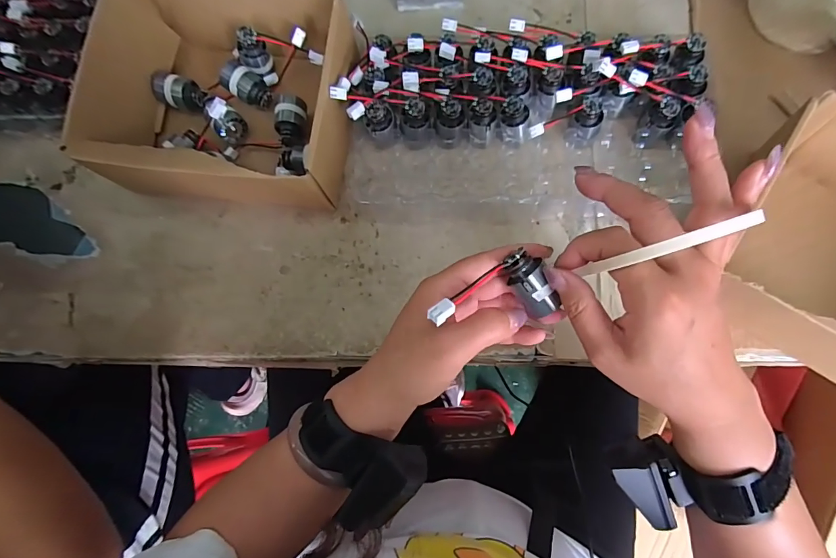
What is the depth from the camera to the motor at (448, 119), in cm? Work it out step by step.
Opposite edges: (451, 98), (447, 147)
Real size parallel to the image plane ≈ 4.7 cm
Size in the image = √((451 - 447)² + (147 - 98)²) = 49 px
Focal length ≈ 410 px
Depth = focal length · real size / size in the image = 410 · 4.7 / 49 = 39.3 cm
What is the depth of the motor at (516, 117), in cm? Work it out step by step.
Opposite edges: (514, 96), (514, 143)
Real size parallel to the image plane ≈ 4.4 cm
Size in the image = 143 - 96 = 47 px
Depth = focal length · real size / size in the image = 410 · 4.4 / 47 = 38.4 cm
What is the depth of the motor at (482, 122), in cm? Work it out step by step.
Opposite edges: (484, 99), (480, 145)
Real size parallel to the image plane ≈ 4.4 cm
Size in the image = √((484 - 480)² + (145 - 99)²) = 46 px
Depth = focal length · real size / size in the image = 410 · 4.4 / 46 = 39.2 cm
